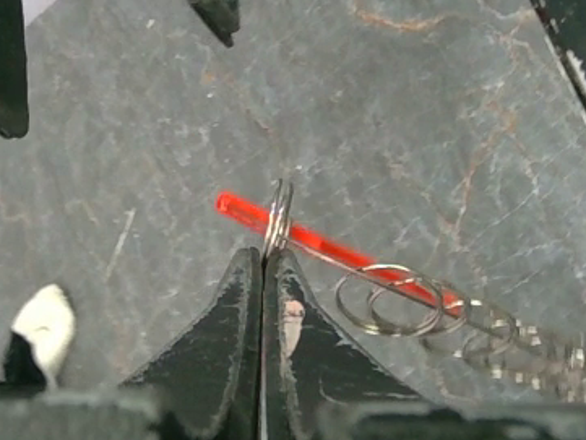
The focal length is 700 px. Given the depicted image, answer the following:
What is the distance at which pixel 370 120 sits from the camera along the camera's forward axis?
496 millimetres

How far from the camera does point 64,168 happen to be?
0.712 metres

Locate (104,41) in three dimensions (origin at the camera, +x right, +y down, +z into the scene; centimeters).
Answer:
(-20.3, -19.2, 73.9)

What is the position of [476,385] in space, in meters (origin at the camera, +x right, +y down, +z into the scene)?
(0.102, 0.092, 0.401)

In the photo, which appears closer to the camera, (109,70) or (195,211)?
(195,211)

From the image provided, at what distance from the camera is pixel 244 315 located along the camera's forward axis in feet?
0.352

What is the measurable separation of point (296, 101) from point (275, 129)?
0.089ft

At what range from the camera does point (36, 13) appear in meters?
0.887

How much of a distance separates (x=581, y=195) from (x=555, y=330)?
0.250 ft

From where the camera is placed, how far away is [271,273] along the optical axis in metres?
0.129

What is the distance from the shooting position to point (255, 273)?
0.129m

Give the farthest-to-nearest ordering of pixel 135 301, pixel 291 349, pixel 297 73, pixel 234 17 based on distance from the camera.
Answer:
pixel 135 301, pixel 297 73, pixel 234 17, pixel 291 349

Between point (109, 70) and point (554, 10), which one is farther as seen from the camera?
point (109, 70)

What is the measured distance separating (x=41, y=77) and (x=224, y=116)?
0.321 meters

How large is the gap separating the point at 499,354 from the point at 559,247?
0.224ft

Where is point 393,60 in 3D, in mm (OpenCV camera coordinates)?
(72, -114, 500)

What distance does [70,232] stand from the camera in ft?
2.204

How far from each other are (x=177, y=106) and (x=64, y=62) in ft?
0.730

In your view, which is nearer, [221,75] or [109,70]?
[221,75]

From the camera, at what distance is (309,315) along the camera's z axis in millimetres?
107

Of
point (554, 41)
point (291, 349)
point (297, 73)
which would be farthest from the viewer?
point (297, 73)

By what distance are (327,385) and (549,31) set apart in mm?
412

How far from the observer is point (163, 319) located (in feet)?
1.851
